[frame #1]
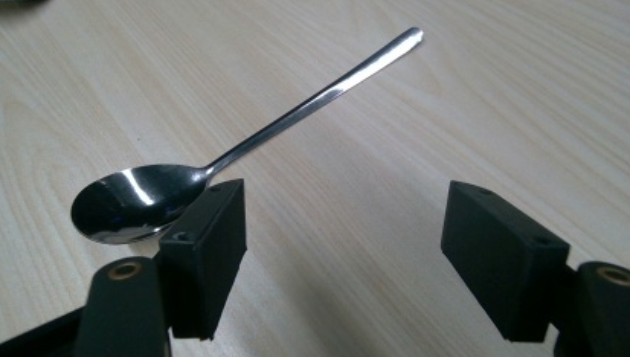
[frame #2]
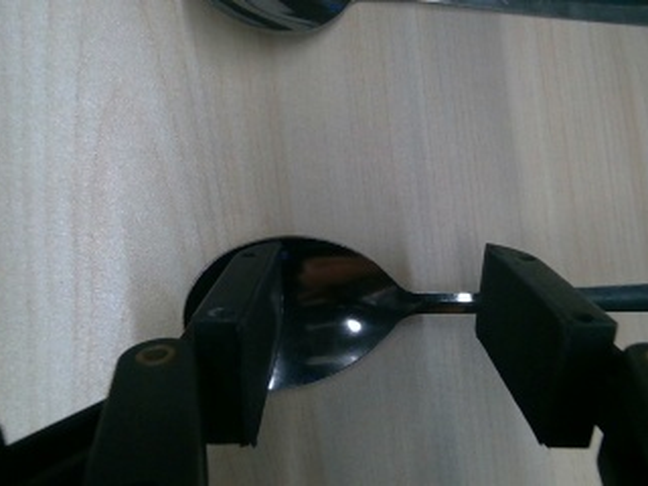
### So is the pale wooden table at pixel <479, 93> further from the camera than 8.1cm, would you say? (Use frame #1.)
Yes

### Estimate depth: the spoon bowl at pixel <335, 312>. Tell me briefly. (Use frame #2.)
Estimated at 10.9cm.

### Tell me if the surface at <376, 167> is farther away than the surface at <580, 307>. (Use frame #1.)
Yes

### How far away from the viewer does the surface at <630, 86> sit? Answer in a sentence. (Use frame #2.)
It's roughly 14.2cm from the lens.

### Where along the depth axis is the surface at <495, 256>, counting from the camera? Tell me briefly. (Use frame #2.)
Approximately 9.0cm.

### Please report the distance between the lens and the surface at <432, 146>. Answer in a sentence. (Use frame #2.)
That's 12.4cm.

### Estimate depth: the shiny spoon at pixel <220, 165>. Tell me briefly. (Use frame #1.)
Around 15.3cm.

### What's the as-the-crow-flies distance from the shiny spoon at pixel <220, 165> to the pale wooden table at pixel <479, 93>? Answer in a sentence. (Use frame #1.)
My estimate is 13.1cm.

